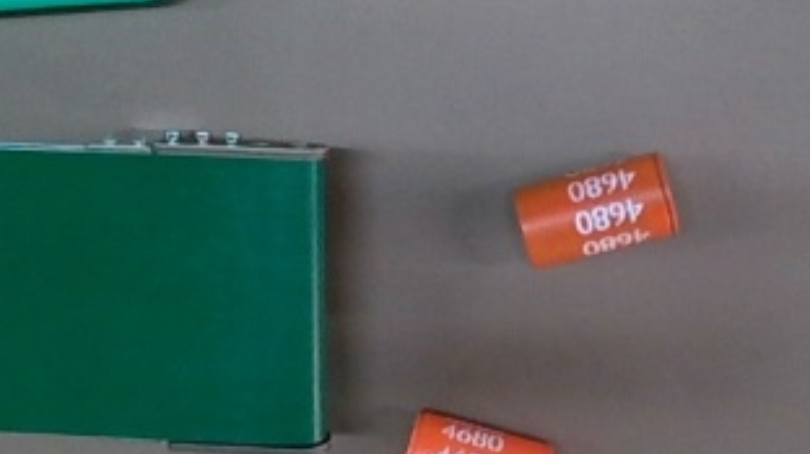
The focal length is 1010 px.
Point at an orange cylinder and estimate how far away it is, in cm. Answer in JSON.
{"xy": [608, 208], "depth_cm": 51.8}
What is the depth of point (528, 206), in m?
0.522
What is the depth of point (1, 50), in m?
0.537
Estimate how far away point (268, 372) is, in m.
0.509
